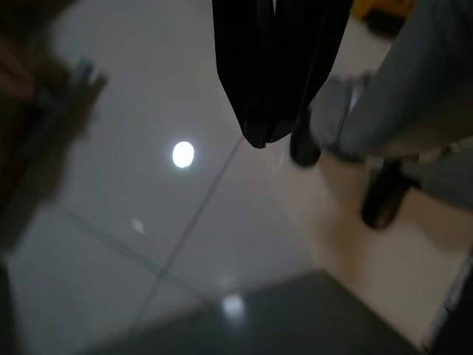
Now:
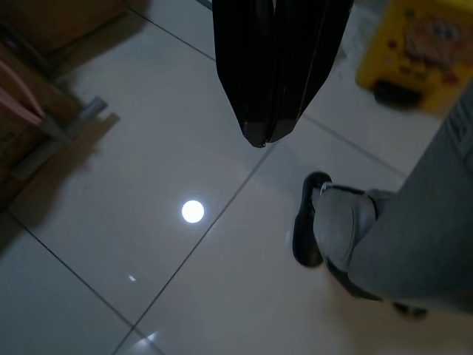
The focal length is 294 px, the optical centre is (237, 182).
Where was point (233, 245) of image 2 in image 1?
[243, 190]
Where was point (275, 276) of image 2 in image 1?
[284, 213]
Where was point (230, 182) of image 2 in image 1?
[232, 130]
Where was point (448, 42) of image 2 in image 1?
out of view
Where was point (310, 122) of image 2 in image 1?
hidden
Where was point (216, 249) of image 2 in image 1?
[227, 196]
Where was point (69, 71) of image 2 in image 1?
[42, 30]
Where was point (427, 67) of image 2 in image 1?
out of view
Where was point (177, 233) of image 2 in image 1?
[187, 186]
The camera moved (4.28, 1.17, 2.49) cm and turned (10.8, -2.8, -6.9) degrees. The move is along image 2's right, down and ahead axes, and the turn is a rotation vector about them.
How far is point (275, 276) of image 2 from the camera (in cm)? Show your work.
Match in image 1: (284, 213)
Lens distortion: small
With the camera's turn undone = (284, 213) rotated by (-10.8, 2.8, 6.9) degrees = (293, 278)
Shift in x = 293 - 275 = 18 px
Pixels from centre = 293 - 237 = 56 px
Depth = (focal length * move right - pixels from centre * move ahead) / shift = (294 * 4.28 - 56 * 2.49) / 18 = (1258.32 - 139.44) / 18 = 1118.88 / 18 = 62.2 cm
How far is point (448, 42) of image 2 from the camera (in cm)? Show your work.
Match in image 1: out of view, so can't triangulate
Depth ~ 52.2 cm
